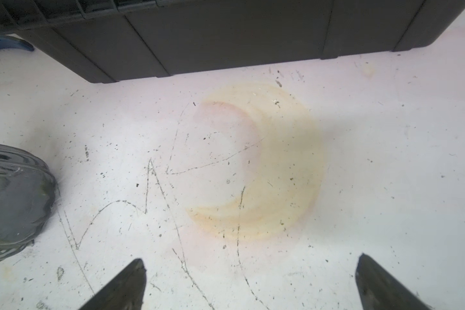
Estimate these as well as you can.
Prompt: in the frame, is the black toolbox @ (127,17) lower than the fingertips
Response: no

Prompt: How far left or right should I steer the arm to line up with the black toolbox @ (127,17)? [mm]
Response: 98 millimetres left

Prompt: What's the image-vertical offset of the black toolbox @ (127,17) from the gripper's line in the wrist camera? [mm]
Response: 96 millimetres up

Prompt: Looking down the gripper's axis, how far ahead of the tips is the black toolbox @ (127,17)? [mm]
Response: approx. 134 millimetres

